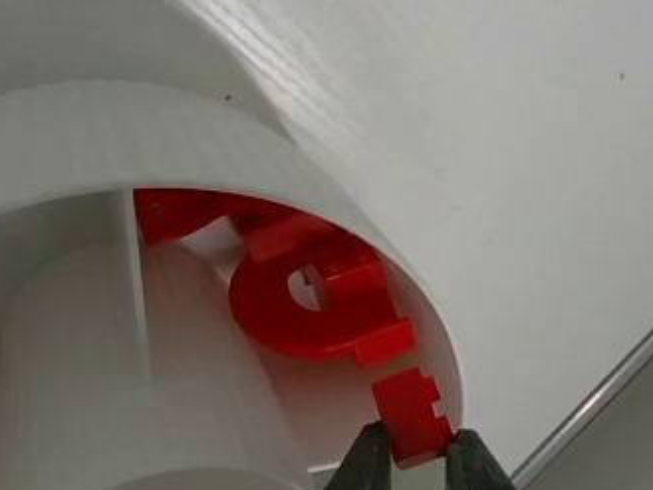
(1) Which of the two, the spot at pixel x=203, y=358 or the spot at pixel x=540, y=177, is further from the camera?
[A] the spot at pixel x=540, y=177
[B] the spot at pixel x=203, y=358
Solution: [A] the spot at pixel x=540, y=177
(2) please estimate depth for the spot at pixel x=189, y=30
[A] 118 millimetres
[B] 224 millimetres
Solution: [B] 224 millimetres
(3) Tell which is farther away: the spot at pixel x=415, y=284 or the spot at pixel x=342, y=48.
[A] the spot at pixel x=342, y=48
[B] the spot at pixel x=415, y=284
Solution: [A] the spot at pixel x=342, y=48
